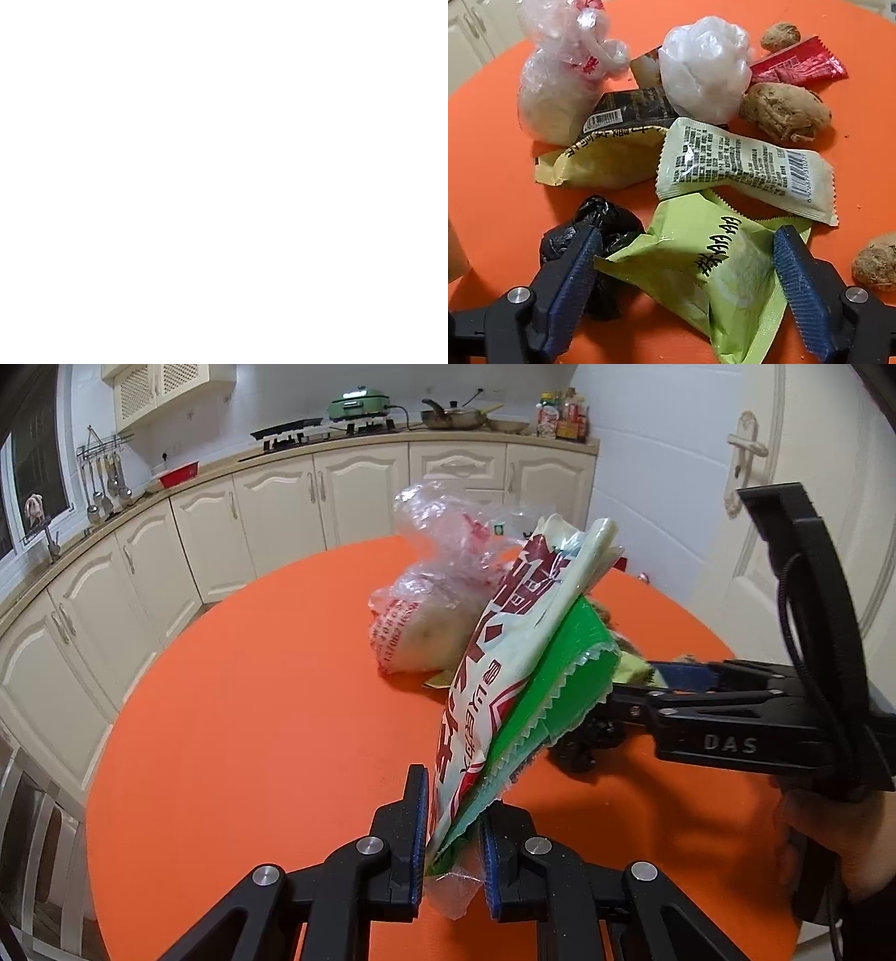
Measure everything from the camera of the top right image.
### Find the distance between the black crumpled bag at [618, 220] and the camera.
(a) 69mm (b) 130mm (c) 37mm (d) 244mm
b

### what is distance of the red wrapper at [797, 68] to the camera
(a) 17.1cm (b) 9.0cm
a

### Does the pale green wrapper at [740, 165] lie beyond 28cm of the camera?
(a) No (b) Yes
a

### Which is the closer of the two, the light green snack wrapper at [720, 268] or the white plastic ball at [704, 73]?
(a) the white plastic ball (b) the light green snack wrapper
b

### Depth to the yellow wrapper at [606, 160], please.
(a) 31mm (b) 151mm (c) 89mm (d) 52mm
b

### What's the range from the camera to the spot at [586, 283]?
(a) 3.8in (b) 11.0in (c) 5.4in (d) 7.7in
a

